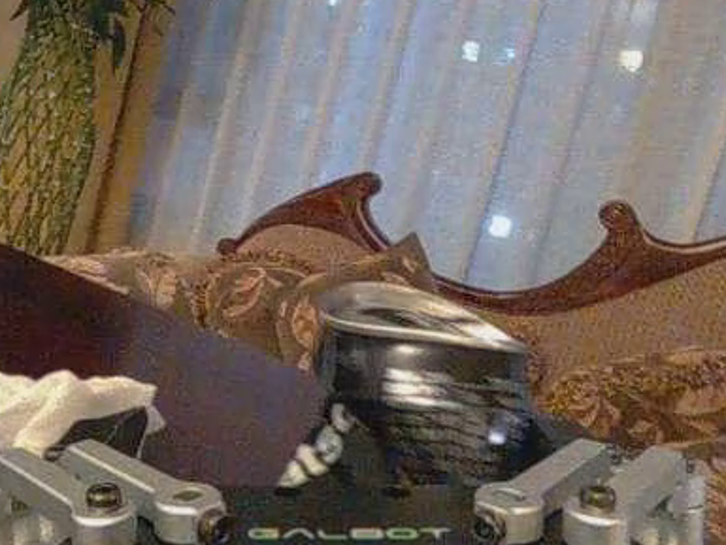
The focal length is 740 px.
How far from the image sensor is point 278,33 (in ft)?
8.385

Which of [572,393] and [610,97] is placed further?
[610,97]

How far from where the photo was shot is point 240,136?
2625 mm

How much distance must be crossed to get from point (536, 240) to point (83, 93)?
141.1 cm

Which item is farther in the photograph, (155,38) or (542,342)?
(155,38)

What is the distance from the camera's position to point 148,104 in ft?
8.891

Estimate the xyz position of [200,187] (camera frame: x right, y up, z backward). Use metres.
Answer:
(-0.602, 0.316, -2.685)

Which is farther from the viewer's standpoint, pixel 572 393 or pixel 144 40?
pixel 144 40

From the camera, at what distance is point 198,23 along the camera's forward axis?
2658 millimetres

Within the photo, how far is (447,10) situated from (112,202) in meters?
1.392

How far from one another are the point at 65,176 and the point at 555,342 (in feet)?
4.857

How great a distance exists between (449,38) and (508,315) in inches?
42.98

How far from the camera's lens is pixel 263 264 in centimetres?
160.1

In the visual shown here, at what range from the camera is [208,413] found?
34.9 cm

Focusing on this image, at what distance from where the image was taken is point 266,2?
2.563m

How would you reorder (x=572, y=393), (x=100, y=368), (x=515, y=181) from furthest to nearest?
(x=515, y=181)
(x=572, y=393)
(x=100, y=368)

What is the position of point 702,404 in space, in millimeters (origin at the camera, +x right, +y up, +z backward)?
(557, -217, -1282)

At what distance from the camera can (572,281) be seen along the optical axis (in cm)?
163.4

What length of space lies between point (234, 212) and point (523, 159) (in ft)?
3.336

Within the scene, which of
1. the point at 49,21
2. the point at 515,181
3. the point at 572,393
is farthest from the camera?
the point at 515,181

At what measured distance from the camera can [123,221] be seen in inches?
108.54

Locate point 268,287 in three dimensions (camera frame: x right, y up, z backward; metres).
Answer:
(-0.200, -0.031, -1.546)

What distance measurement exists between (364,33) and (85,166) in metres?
1.012
